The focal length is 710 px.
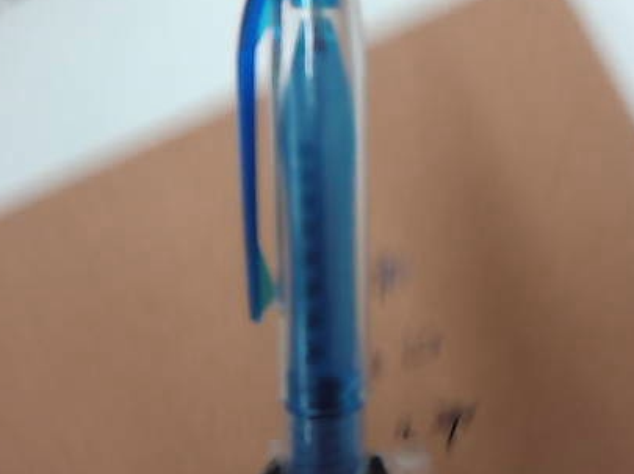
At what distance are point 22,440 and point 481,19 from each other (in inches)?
7.27

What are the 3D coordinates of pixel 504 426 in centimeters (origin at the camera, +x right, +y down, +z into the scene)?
(4.9, 4.9, 18.5)

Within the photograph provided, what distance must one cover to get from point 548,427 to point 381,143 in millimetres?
90

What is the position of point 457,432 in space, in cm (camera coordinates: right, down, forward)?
(3.7, 5.1, 18.8)

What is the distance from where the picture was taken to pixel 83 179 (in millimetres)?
234

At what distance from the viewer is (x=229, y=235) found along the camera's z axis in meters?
0.215

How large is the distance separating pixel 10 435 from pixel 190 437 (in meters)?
0.059

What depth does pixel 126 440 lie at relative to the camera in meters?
0.216

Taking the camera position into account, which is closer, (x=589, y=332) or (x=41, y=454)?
(x=589, y=332)

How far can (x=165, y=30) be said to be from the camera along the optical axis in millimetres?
234

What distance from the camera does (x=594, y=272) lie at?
0.182 m

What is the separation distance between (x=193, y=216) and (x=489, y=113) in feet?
0.306

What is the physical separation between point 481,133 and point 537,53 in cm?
2.8

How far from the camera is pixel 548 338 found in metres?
0.184

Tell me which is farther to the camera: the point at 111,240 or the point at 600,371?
the point at 111,240

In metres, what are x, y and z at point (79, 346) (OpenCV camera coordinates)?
(-0.071, 0.033, 0.225)

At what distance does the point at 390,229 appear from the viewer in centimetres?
20.1

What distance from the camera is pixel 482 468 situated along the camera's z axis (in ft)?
0.607

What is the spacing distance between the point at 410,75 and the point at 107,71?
0.101 m

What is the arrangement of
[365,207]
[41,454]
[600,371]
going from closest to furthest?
[600,371], [365,207], [41,454]

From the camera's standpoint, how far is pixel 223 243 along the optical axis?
215mm

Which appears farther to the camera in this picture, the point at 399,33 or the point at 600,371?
the point at 399,33

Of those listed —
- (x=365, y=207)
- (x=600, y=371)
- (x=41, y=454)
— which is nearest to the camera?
(x=600, y=371)
